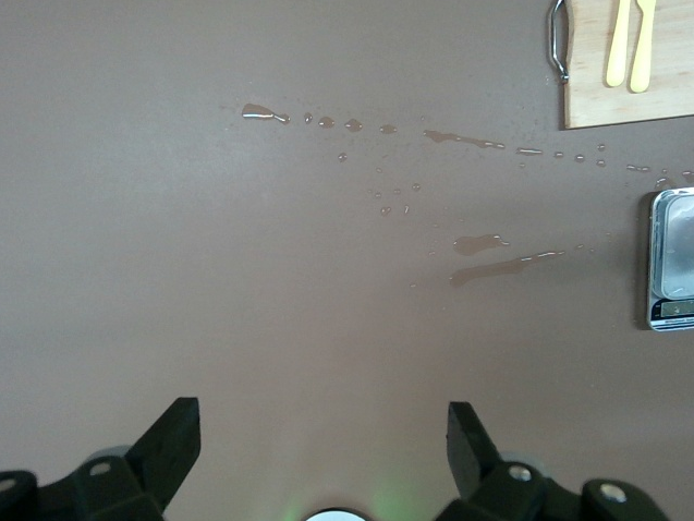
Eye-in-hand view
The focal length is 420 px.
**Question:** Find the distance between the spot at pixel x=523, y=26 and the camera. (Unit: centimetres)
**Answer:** The spot at pixel x=523, y=26 sits about 54.1 cm away.

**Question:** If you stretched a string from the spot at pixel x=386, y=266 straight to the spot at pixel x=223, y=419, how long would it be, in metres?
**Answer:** roughly 0.355 m

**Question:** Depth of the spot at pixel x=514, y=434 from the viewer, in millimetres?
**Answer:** Looks like 664 mm.

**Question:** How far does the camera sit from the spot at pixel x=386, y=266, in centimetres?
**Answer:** Somewhere near 61.2 cm.

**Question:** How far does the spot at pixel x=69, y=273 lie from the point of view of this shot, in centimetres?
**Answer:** The depth is 62.1 cm.

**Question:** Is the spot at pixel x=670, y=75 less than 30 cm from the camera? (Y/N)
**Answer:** N.

